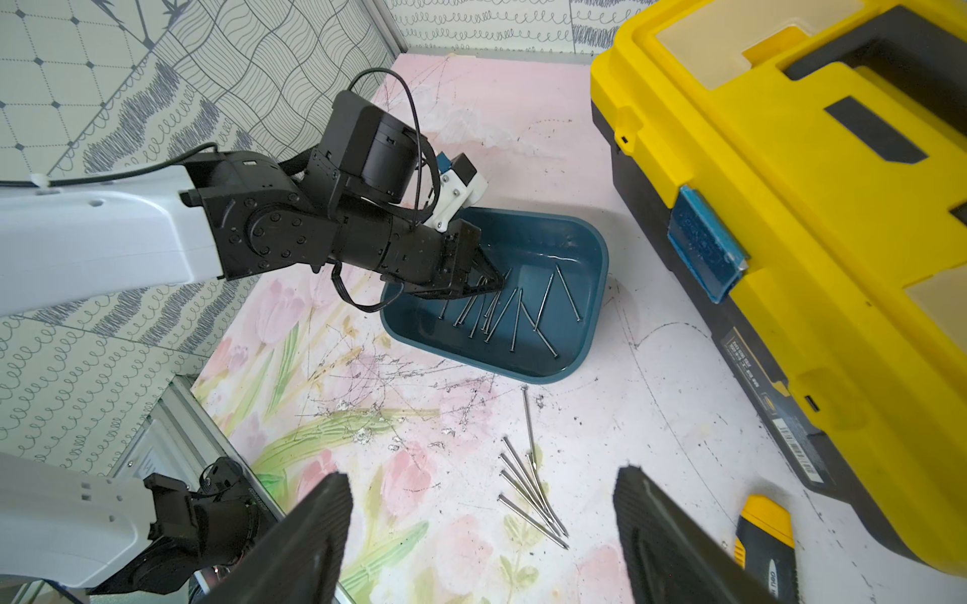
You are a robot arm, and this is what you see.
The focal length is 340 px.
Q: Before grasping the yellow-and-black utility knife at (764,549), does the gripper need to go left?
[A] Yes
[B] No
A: [B] No
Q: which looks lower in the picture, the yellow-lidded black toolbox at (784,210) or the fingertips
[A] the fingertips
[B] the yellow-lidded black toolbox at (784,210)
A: [A] the fingertips
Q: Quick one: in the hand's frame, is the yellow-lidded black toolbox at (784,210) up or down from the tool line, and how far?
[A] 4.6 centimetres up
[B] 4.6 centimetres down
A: [A] 4.6 centimetres up
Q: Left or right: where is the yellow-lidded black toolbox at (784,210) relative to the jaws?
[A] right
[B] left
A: [A] right
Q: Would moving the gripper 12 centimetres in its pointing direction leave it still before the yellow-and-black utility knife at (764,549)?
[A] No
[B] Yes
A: [A] No
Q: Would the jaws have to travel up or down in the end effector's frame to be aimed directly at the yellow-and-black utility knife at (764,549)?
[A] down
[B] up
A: [A] down
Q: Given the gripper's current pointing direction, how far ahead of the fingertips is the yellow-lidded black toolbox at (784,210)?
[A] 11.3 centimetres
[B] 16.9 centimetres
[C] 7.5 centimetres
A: [A] 11.3 centimetres
